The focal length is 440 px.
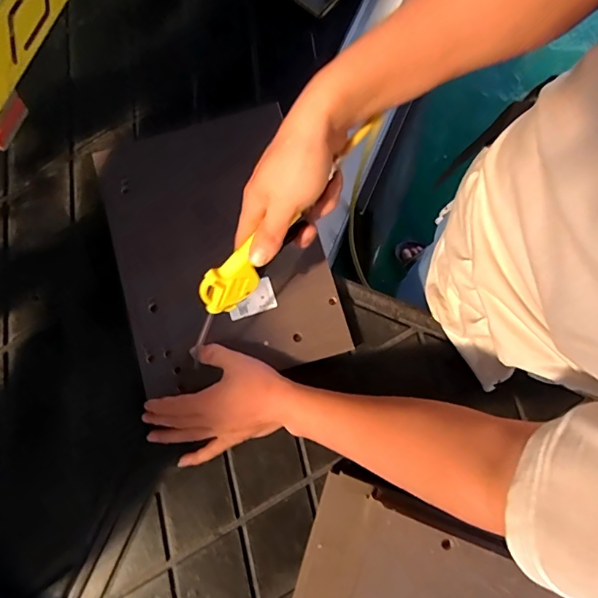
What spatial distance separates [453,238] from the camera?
1.661 feet

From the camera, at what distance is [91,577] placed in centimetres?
51.9

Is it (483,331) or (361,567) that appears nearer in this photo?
(361,567)

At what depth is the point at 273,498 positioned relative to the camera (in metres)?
0.536

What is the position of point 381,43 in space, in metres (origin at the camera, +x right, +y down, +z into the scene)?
(0.062, -0.194, 0.335)

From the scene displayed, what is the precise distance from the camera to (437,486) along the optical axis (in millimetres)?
357

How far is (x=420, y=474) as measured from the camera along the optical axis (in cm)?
36.7

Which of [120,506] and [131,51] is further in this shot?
[131,51]

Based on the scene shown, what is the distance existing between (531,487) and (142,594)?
1.537ft

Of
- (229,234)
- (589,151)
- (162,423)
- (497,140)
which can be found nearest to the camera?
(589,151)

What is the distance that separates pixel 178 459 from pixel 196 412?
76 mm

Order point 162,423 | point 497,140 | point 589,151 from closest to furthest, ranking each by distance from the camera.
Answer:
point 589,151 < point 497,140 < point 162,423

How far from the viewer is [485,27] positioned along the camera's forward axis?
1.076 feet

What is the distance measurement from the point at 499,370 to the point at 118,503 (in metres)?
0.478

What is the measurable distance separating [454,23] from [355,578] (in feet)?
1.562

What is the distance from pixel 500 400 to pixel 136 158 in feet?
1.865

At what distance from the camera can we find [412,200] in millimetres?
1521

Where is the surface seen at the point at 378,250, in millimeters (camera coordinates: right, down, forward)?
(262, -159, 1458)

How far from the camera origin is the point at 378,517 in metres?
0.422

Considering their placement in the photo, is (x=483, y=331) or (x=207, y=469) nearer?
(x=483, y=331)

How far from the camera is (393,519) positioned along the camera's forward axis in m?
0.411

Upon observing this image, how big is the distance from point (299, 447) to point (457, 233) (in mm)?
317

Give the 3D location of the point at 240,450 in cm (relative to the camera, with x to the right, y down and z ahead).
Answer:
(-7.2, 18.6, 54.3)
